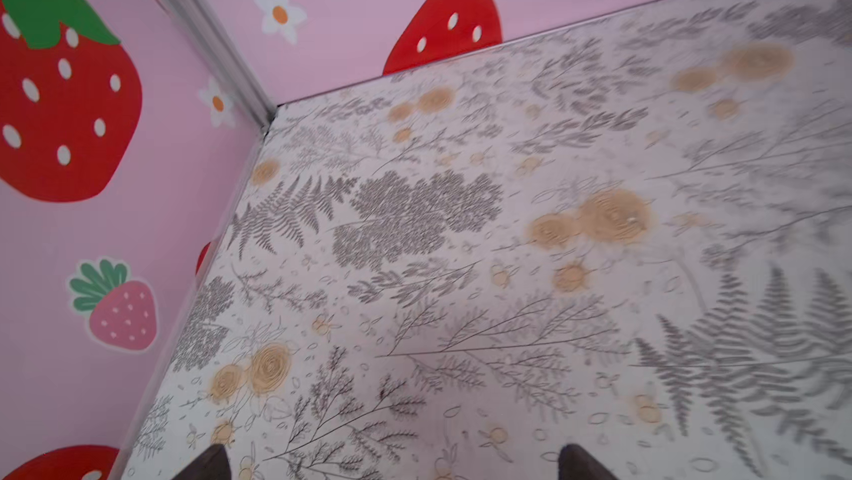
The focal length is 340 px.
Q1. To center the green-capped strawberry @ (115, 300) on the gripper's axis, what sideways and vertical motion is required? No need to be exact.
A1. Left: 29 centimeters, down: 10 centimeters

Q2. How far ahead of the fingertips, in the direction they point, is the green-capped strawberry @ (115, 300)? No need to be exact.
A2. Approx. 24 centimeters

